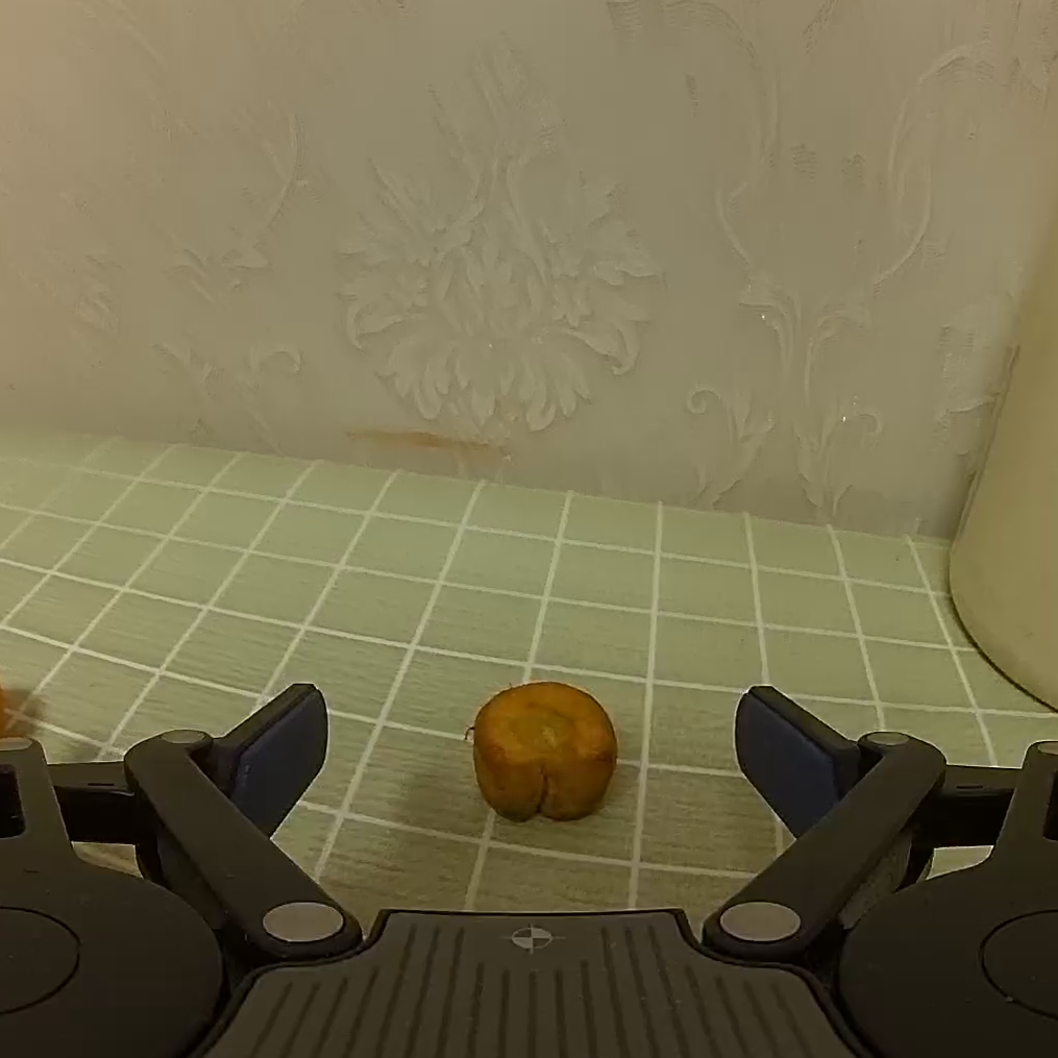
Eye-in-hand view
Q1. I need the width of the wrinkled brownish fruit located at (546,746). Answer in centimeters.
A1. 3.6 centimeters

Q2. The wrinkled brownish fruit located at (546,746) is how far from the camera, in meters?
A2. 0.186 meters

